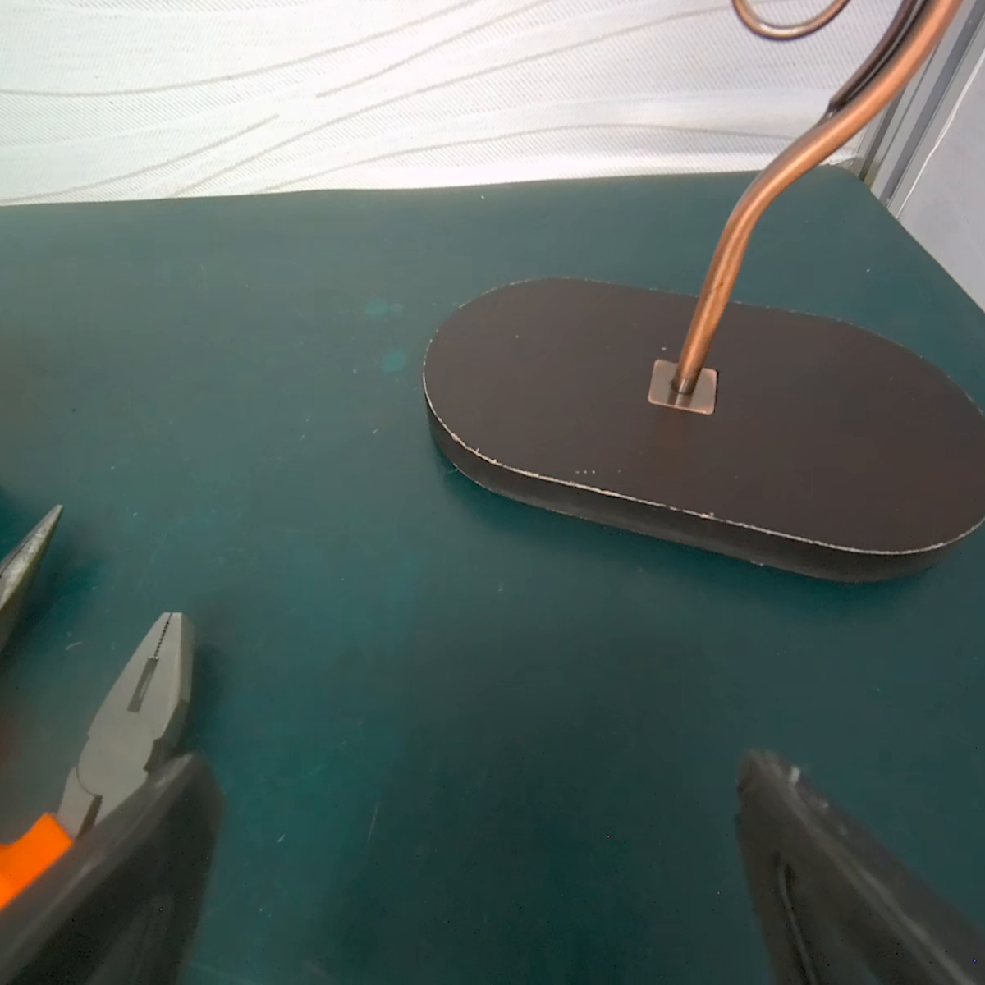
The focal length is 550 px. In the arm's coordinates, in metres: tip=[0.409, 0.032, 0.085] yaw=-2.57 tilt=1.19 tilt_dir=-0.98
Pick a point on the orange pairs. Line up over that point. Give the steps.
Orange pairs: pixel (135, 708)
Where the gripper would land: (472, 874)
Gap right in the image ≈ -0.100 m
Gap up in the image ≈ 0.035 m
Image right, in the arm's axes = (cos(yaw), sin(yaw)) = (cos(-2.57), sin(-2.57)) = (-0.841, -0.541)
Image up, in the arm's axes = (-sin(yaw), cos(yaw)) = (0.541, -0.841)
Move = gap right × image right + gap up × image up = -0.100 × (-0.841, -0.541) + 0.035 × (0.541, -0.841) = (0.103, 0.025) m
New position = tip + move = (0.409, 0.032) + (0.103, 0.025) = (0.512, 0.057) m
Length of the move = √(0.103² + 0.025²) = 0.106 m
Lined up before moving (within 0.02 m)? 0.106 ≥ 0.02, so no
